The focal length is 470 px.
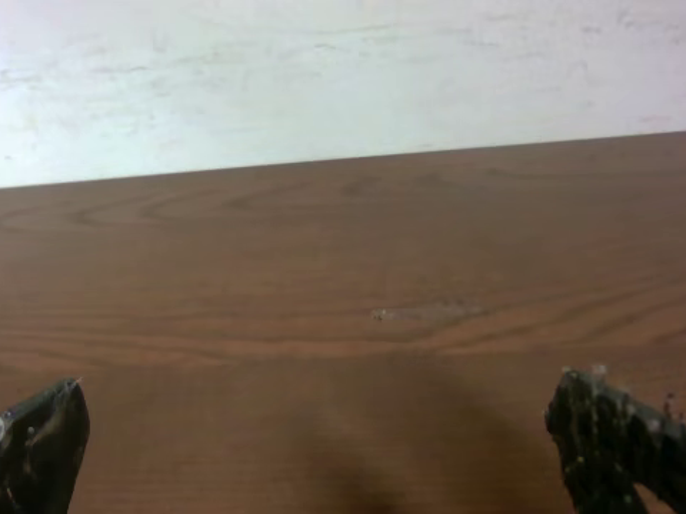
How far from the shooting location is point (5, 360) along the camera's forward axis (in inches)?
13.39

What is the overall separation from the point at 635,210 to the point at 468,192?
15.5 centimetres

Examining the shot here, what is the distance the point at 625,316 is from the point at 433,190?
0.231 metres

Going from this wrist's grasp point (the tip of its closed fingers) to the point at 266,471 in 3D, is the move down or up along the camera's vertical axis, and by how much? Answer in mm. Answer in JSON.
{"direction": "down", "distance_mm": 87}

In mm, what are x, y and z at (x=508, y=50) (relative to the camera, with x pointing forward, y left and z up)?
(540, -187, 236)

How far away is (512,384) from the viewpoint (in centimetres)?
30.1

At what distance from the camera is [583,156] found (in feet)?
1.845

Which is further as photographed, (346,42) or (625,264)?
(346,42)

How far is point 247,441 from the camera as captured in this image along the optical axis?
27.5cm

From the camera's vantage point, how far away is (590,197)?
48.4 centimetres

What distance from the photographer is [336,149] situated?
1.924 ft

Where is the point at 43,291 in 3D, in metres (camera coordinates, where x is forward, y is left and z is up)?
(0.410, 0.279, -0.033)

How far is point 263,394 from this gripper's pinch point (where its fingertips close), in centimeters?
22.1

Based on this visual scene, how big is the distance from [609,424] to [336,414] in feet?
0.737

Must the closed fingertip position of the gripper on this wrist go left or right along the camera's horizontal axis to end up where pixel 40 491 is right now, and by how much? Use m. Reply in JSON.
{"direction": "left", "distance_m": 0.047}

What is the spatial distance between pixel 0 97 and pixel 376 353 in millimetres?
560

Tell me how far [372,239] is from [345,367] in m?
0.160

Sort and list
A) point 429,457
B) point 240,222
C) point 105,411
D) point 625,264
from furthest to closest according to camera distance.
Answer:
point 240,222 > point 625,264 > point 105,411 > point 429,457

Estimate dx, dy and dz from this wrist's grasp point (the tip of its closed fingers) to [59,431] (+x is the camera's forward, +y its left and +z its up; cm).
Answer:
(-1.4, 4.4, 0.3)

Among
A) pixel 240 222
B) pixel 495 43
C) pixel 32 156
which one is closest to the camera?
pixel 240 222

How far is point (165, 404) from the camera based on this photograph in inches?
11.84

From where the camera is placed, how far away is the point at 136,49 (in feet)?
1.674

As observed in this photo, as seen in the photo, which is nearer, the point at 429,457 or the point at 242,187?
the point at 429,457

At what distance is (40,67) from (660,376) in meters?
0.668

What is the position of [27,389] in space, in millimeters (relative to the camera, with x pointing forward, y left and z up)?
(316, 227, -96)

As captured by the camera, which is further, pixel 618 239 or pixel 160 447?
pixel 618 239

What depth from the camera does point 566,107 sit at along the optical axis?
1.905 feet
